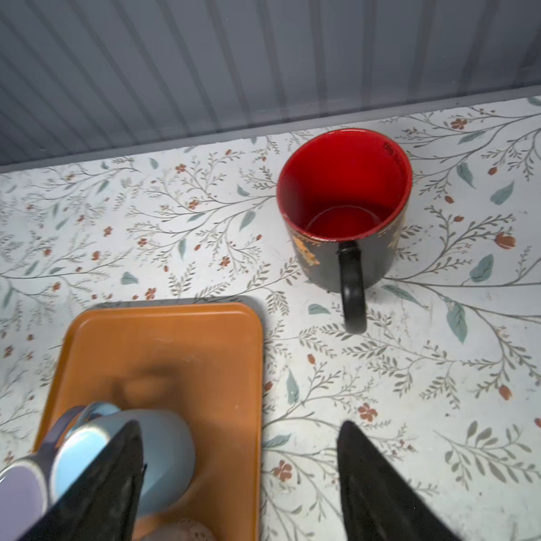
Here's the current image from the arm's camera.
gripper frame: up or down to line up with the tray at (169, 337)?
Down

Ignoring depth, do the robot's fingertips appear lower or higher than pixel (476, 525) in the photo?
Higher

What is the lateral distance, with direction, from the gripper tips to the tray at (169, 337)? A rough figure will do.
Left 8 cm

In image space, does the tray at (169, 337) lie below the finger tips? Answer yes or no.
No

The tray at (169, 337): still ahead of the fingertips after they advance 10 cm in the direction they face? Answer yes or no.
Yes

